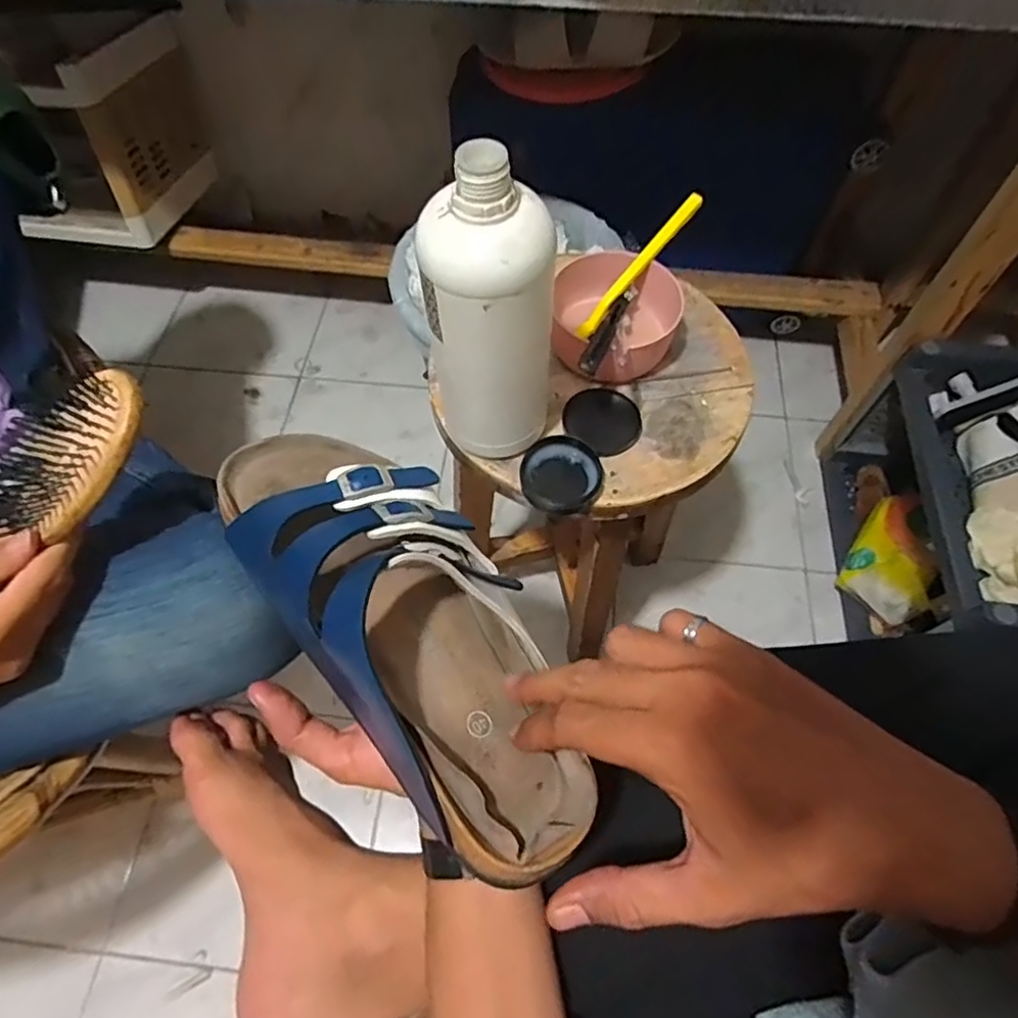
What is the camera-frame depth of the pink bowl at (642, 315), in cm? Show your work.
Edges: (617, 251), (617, 385)
True span across the view ≈ 11.7 cm
Span in pixels = 385 - 251 = 134 px
Focal length ≈ 630 px
Distance = focal length · true span / span in pixels = 630 · 11.7 / 134 = 55.0 cm
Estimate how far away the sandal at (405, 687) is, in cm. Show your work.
Edges: (271, 436), (565, 862)
True span across the view ≈ 25.3 cm
Span in pixels = √((565 - 271)² + (862 - 436)²) = 518 px
Distance = focal length · true span / span in pixels = 630 · 25.3 / 518 = 30.8 cm
